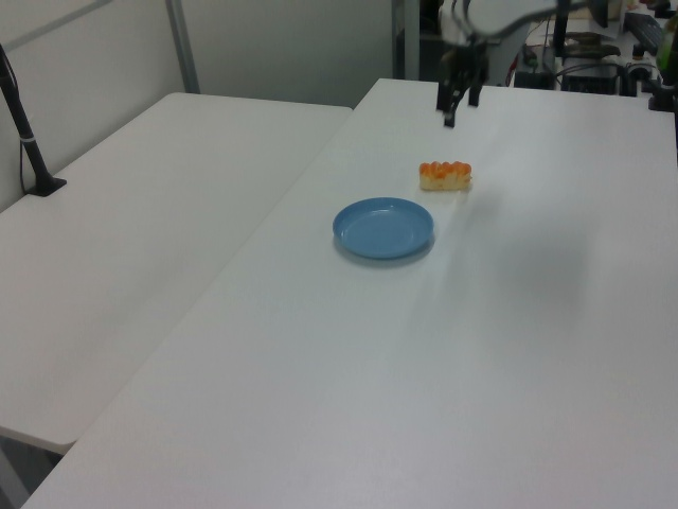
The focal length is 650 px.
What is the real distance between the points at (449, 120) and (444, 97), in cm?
5.8
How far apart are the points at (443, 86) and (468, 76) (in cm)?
6.8
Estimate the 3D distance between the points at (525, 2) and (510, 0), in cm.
2.3
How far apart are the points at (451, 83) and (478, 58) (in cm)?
6.2
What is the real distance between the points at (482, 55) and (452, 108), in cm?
10.7
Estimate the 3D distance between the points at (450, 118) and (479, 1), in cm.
28.4
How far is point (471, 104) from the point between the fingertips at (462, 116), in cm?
4.3
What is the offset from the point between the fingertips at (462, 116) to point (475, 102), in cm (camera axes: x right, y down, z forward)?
2.8, -3.1, 1.5
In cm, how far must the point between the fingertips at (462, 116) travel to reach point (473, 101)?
4.5
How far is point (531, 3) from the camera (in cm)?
94.8
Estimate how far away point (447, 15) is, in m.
1.12
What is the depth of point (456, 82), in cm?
119.2
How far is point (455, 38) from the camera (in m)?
1.14
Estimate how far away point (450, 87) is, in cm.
117.3
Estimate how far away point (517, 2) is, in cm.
95.5
